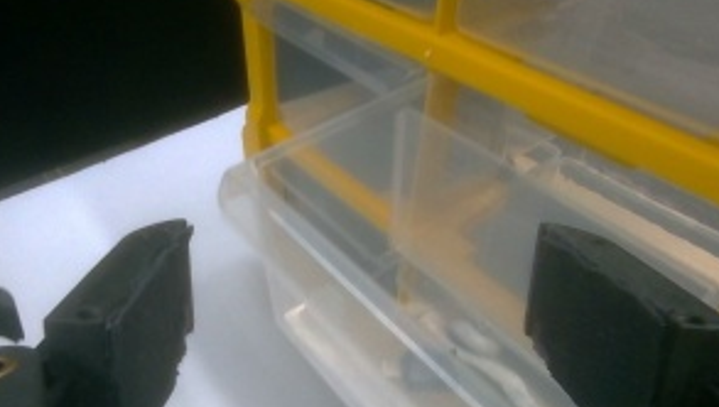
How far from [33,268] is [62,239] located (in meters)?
0.03

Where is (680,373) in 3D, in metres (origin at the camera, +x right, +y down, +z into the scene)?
(0.041, 0.022, 0.072)

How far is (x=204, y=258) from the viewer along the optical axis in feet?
1.32

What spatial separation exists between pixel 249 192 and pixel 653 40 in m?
0.12

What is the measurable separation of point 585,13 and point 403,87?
0.228 ft

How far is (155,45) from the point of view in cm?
60.8

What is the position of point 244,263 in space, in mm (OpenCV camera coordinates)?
(-88, 46, 400)

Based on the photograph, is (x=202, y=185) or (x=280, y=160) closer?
(x=280, y=160)

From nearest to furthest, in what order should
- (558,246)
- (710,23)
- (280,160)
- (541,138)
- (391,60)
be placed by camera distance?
(558,246)
(710,23)
(280,160)
(541,138)
(391,60)

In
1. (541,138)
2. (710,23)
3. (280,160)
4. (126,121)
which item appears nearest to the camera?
(710,23)

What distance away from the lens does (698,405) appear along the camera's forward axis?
0.07 meters

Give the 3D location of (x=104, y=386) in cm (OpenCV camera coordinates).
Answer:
(-3.3, 2.4, 6.5)

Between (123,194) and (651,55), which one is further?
(123,194)

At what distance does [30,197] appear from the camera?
44.6 cm

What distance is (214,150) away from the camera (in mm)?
508

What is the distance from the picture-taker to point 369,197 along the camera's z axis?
21.9 cm

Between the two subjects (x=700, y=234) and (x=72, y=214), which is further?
(x=72, y=214)

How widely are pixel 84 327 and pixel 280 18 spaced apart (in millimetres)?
223

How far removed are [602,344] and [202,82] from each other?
649mm

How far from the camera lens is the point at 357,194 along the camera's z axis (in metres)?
0.21

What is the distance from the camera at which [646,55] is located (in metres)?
0.16

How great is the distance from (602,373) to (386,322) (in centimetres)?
4.7

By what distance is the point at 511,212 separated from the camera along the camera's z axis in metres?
0.19
